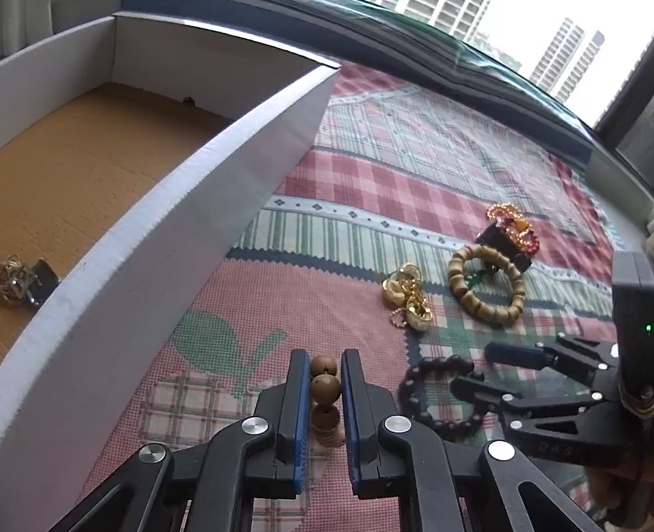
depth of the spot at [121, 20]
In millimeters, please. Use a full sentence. The spot at [121, 20] lies at roughly 257 mm from the camera.
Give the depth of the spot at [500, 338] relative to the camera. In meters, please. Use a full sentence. The spot at [500, 338] appears at a camera distance of 0.258 m.
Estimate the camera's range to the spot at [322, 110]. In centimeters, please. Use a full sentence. The spot at [322, 110] is at a depth of 29.4 cm.
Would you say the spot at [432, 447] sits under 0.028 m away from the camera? no
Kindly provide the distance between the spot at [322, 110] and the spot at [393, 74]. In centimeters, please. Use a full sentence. A string stretched from the spot at [322, 110] to the spot at [393, 74] would measure 37.0 cm.
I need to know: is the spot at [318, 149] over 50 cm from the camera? no
